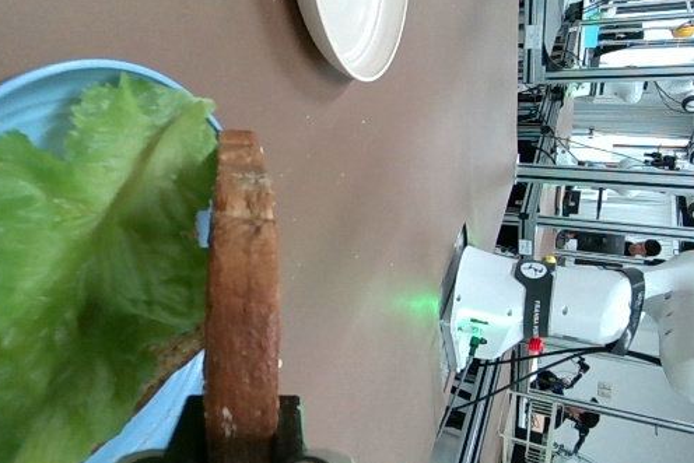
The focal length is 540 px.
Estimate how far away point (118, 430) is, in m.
0.215
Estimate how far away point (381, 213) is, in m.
0.565
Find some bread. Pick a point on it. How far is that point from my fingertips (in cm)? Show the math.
Where the fingertips would meet: pixel (241, 426), depth ≈ 16.4 cm
Bread: pixel (241, 326), depth ≈ 12.8 cm
Ahead = object depth - fingertip depth = 12.8 - 16.4 = -3.6 cm
Right of the fingertips ≈ 0.2 cm
Down from the fingertips ≈ -3.7 cm
Total distance = √(ahead² + right² + down²) = √((-3.6)² + 0.2² + (-3.7)²) = 5.2 cm
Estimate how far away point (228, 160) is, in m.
0.165
